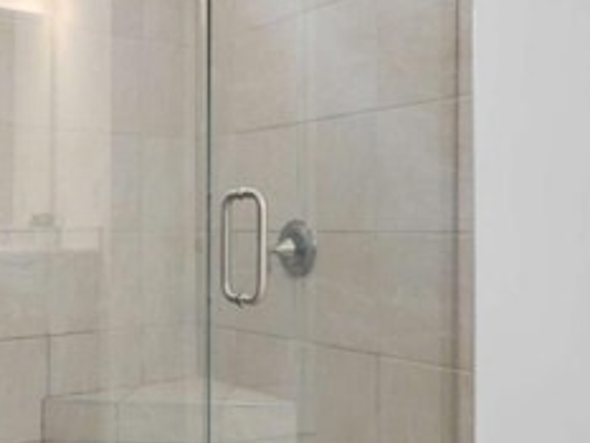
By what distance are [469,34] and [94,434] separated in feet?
5.24

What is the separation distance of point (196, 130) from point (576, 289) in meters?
1.41

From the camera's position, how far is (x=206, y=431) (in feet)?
6.91

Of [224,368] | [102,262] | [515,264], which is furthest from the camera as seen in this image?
[102,262]

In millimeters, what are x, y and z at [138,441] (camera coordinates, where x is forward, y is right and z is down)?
(2302, -479, 678)

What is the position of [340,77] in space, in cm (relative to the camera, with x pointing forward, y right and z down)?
(213, 12, -38)

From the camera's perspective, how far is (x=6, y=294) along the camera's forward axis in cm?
235

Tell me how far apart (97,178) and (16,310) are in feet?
1.62

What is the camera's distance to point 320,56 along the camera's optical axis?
2.18 metres

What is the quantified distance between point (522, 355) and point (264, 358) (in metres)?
0.72

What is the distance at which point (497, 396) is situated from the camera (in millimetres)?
1739

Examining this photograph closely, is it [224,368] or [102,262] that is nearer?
[224,368]

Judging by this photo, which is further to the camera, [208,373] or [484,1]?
[208,373]

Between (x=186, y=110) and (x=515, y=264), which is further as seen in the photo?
(x=186, y=110)

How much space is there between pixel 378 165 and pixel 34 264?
114 centimetres

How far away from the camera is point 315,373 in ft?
6.81

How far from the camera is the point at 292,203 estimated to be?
213 centimetres

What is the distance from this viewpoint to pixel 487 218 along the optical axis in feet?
5.88

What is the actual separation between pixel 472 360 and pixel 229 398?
27.4 inches

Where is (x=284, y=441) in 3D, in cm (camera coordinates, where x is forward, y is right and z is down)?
(209, -3, 62)

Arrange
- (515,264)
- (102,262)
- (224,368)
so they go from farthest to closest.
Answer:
(102,262)
(224,368)
(515,264)

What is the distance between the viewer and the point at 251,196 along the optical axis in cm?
212

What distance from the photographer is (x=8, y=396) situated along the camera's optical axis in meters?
2.31
